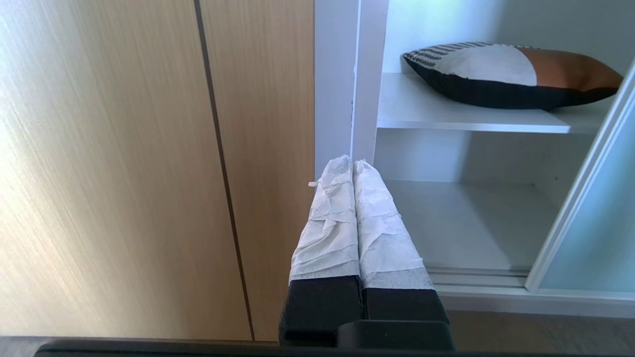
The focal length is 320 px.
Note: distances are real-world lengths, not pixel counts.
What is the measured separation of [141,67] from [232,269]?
48.7cm

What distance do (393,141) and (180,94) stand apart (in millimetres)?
832

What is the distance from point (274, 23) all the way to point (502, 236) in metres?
0.966

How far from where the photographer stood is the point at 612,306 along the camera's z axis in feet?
3.081

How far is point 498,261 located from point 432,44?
2.377 feet

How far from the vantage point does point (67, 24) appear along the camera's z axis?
0.550m

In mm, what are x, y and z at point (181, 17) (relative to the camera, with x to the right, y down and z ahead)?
(-232, -280, 537)

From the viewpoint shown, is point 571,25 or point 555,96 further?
point 571,25

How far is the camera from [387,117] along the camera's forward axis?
2.584 feet

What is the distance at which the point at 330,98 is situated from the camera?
2.247 ft

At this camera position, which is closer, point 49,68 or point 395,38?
point 49,68

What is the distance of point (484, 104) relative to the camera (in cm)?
80.3

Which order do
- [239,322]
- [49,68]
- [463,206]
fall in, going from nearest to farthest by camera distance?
[49,68] → [239,322] → [463,206]

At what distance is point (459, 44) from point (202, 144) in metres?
0.853

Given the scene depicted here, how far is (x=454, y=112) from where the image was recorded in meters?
0.809

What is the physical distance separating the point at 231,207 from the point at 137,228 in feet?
0.814

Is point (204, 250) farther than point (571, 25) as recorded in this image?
No

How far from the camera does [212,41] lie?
1.809 ft

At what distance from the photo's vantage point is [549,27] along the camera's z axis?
1.032 m

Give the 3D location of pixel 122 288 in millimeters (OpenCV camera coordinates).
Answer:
(-519, 277, 840)

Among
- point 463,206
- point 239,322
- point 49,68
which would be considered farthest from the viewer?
point 463,206

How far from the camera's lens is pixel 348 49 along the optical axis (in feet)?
2.092

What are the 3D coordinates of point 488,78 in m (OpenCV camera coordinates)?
(0.396, -0.245, 0.746)
